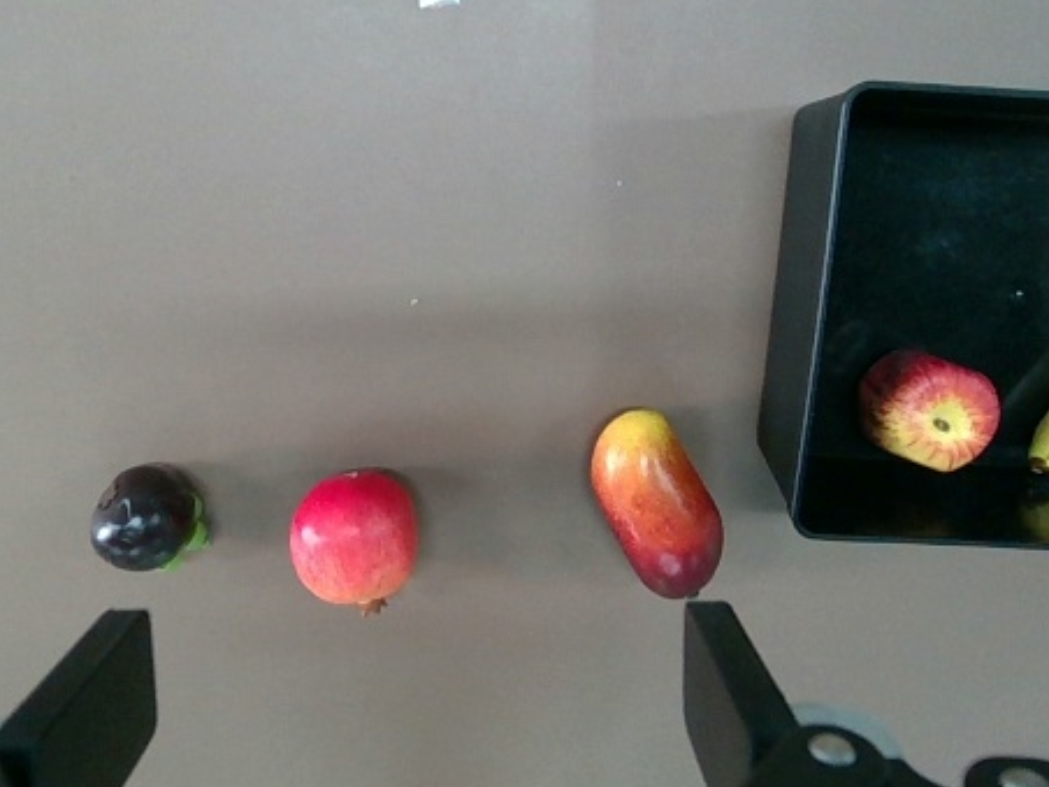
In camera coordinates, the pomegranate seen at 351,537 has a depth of 20.5 inches.
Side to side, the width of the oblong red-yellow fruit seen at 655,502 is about 2.4 inches.
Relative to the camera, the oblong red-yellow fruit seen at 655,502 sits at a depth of 20.7 inches.
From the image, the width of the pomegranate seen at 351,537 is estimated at 2.9 inches.
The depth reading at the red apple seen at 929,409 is 19.9 inches.
